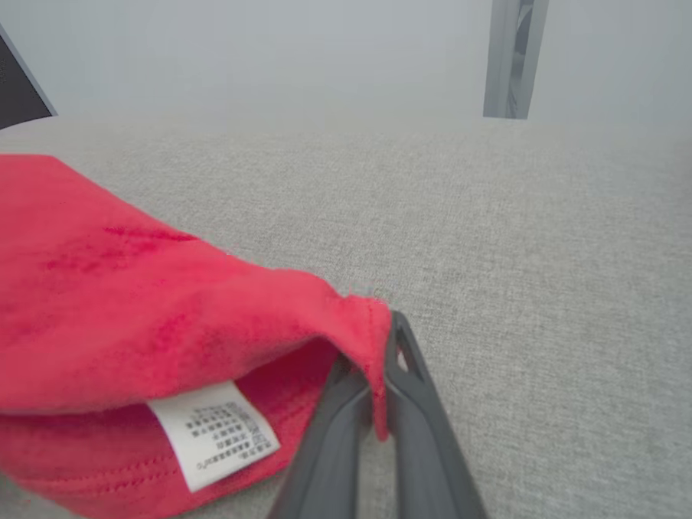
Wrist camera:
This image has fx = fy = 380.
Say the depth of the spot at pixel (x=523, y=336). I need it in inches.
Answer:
5.3in
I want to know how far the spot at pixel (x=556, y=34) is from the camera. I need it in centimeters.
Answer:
48.5cm
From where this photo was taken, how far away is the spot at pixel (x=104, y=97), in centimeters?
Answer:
82.1cm
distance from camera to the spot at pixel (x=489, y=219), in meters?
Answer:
0.188m
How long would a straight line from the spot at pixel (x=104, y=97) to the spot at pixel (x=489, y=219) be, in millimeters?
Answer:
903mm
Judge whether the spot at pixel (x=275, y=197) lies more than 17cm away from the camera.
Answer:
yes
